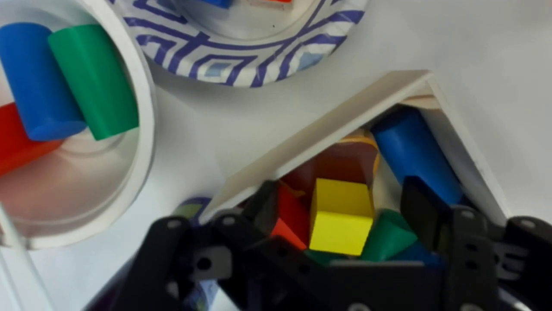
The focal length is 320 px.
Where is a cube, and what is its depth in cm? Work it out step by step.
Location: (342, 206)
Endpoints: (337, 252), (346, 181)
Apparent size = √((346 - 337)² + (252 - 181)²) = 72 px
Physical size ≈ 4.2 cm
Depth = focal length · physical size / apparent size = 320 · 4.2 / 72 = 18.7 cm
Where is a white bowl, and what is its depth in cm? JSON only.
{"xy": [70, 192], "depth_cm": 20.2}
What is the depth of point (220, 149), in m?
0.22
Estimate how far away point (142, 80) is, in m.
0.15
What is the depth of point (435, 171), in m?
0.18
